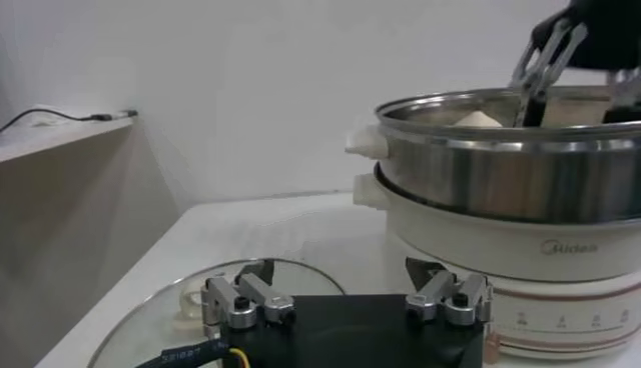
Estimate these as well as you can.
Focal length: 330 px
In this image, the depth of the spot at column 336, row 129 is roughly 69.7 cm.
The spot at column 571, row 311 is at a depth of 27.0 cm.
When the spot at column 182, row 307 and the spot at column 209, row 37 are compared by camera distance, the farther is the spot at column 209, row 37.
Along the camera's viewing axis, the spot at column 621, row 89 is 26.1 cm out.
